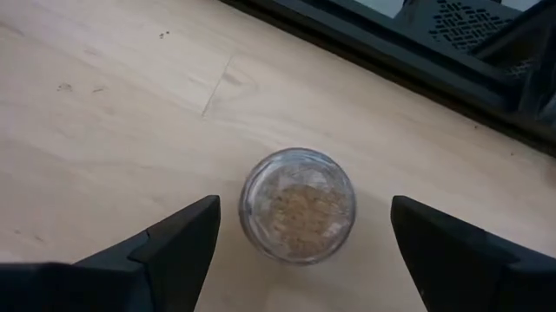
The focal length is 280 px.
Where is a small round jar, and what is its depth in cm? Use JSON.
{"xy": [298, 195], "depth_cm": 8.8}
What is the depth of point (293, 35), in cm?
15.4
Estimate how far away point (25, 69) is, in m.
0.14
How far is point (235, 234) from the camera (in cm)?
13.7
